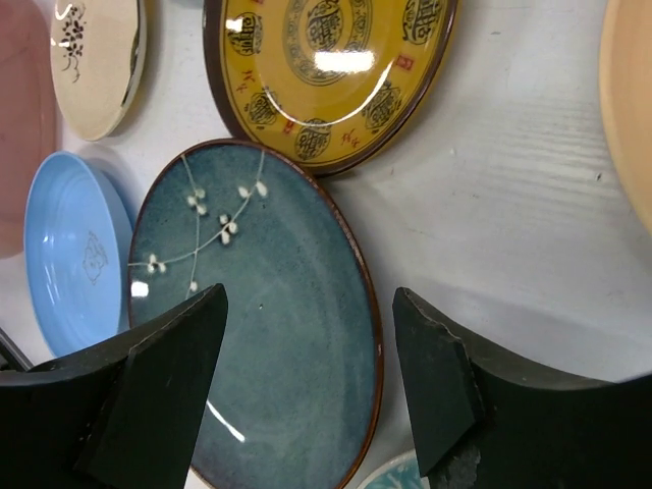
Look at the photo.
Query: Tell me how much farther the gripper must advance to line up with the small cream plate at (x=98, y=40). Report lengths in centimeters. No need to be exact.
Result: 27 centimeters ahead.
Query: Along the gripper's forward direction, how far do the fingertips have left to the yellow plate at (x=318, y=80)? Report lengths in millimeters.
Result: 113 millimeters in the pointing direction.
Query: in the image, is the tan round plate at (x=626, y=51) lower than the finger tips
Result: No.
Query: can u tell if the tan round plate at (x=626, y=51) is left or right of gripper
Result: Right, judging by the image.
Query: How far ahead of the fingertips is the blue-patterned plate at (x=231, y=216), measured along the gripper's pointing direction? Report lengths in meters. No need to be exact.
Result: The blue-patterned plate at (x=231, y=216): 0.09 meters.
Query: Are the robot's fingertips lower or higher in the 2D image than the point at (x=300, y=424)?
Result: In the 2D image, the robot's fingertips appear higher than the point at (x=300, y=424).
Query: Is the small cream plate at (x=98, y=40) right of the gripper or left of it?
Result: It's left for the small cream plate at (x=98, y=40).
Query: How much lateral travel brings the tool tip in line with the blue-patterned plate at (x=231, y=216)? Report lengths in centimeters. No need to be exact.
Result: I'd say 5 centimeters to the left.
